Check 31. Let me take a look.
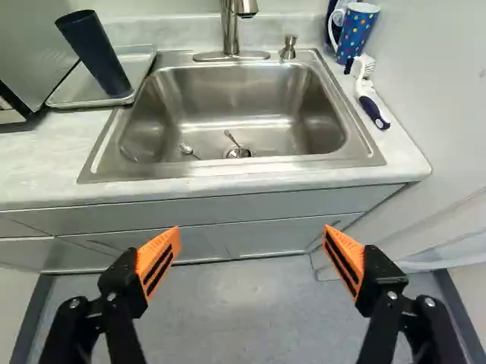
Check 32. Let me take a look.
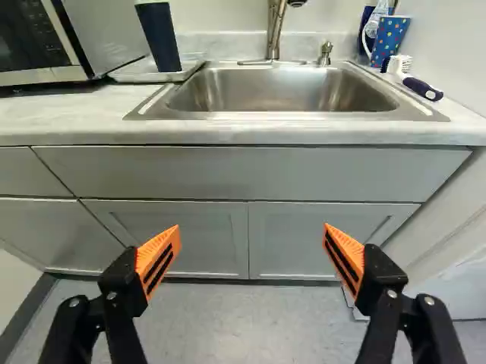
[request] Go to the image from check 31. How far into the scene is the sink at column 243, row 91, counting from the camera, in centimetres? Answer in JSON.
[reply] {"result_cm": 65.5}
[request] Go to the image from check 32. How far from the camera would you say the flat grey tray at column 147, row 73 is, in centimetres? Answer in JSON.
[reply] {"result_cm": 49.2}
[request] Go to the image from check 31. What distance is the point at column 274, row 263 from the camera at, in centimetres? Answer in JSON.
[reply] {"result_cm": 106.0}
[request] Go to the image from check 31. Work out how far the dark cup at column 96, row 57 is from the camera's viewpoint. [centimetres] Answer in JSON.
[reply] {"result_cm": 40.7}
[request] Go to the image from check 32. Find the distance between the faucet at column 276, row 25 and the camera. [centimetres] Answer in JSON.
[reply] {"result_cm": 57.2}
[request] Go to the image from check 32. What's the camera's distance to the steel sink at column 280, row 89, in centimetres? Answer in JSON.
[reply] {"result_cm": 69.0}
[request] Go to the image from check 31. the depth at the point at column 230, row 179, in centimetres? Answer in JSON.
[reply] {"result_cm": 35.6}
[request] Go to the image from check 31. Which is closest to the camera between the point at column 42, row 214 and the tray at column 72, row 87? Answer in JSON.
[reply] {"result": "point at column 42, row 214"}
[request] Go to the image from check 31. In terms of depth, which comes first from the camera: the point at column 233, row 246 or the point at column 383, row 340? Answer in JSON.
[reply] {"result": "point at column 383, row 340"}
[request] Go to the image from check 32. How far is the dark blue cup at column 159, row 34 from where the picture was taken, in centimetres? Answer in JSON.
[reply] {"result_cm": 47.1}
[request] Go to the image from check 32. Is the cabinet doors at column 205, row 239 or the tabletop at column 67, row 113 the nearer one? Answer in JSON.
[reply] {"result": "tabletop"}
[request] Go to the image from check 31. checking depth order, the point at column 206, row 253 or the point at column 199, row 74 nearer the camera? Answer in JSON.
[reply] {"result": "point at column 199, row 74"}
